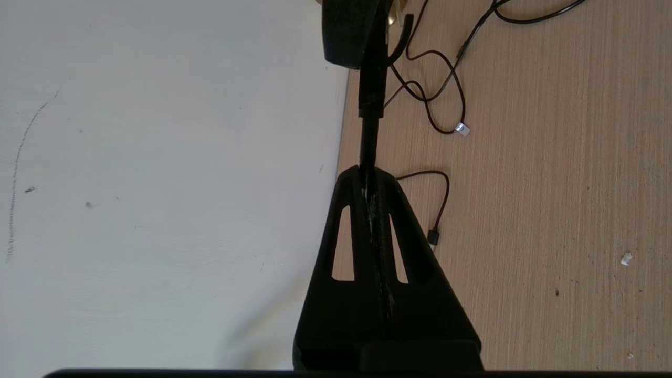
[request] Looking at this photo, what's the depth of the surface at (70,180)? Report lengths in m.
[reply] Looks like 0.334m.
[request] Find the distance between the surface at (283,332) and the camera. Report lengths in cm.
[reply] Somewhere near 50.8cm.
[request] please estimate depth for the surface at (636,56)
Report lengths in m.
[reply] The depth is 0.318m.
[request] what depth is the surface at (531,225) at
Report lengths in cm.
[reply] That's 35.5cm.
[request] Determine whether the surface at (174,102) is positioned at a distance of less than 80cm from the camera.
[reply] yes
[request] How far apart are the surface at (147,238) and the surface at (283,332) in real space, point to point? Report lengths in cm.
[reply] roughly 24.1cm
